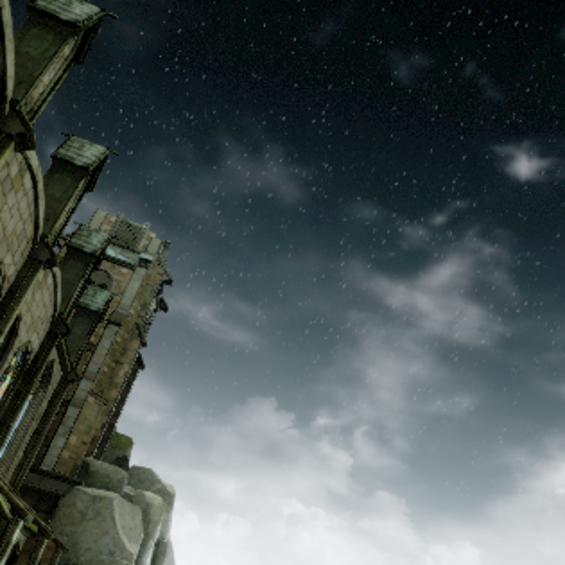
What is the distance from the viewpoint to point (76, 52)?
17.2m

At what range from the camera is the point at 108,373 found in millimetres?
34275

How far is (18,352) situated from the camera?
22.6 meters

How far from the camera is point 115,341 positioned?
115 feet

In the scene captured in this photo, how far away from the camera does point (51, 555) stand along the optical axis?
84.1ft

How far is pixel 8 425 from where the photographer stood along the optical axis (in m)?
22.5

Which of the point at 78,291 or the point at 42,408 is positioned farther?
the point at 42,408

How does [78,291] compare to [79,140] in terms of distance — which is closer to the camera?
[79,140]

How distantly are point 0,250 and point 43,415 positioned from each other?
1405 centimetres

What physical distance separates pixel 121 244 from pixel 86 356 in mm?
8301

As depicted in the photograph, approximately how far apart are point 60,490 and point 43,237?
52.8 feet

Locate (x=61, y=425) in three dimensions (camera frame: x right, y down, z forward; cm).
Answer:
(-1187, 794, 3121)

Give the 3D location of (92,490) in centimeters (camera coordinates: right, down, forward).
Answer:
(-973, 1087, 2938)

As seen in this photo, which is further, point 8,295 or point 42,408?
point 42,408

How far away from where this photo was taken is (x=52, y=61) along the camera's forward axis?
15.8 metres

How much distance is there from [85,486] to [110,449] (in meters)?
9.13

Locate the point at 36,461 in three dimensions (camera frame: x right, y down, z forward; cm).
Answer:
(-1297, 968, 3052)

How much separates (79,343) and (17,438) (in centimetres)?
580

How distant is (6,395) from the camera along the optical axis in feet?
74.2

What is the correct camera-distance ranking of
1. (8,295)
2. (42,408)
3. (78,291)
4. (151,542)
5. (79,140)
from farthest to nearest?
(151,542) → (42,408) → (78,291) → (79,140) → (8,295)

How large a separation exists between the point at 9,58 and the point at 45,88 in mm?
2103

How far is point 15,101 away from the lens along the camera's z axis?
1469 cm

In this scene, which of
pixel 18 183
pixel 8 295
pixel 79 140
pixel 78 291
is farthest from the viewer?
pixel 78 291
